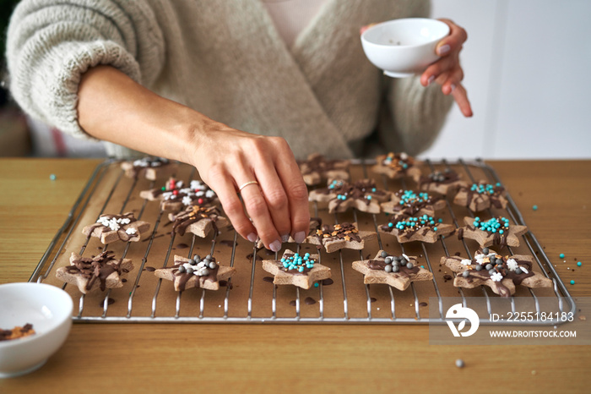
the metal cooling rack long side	45.3cm
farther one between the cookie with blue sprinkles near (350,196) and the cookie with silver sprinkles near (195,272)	the cookie with blue sprinkles
